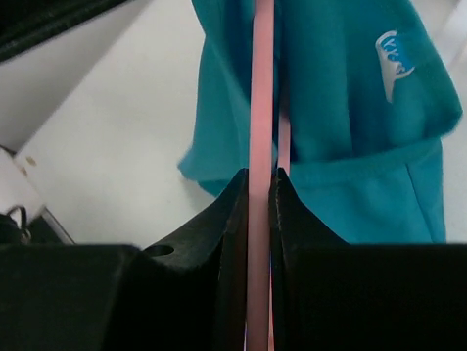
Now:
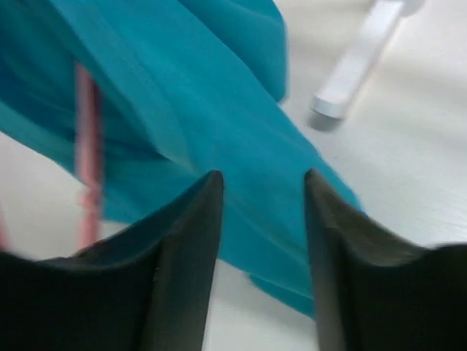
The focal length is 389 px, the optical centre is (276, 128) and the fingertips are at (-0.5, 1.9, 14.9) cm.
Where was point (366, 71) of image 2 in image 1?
[451, 61]
